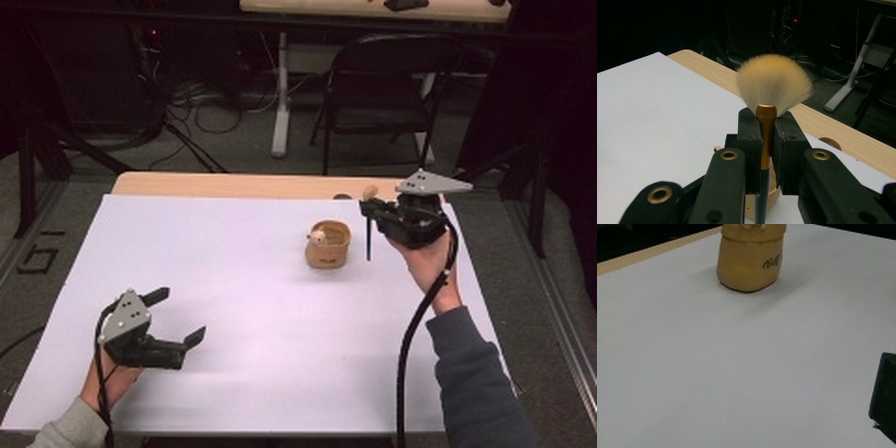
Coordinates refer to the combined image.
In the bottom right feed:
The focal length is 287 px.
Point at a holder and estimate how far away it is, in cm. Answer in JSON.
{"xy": [750, 251], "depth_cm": 31.8}
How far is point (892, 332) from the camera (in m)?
0.28
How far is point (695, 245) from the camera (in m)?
0.48
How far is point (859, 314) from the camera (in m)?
0.31
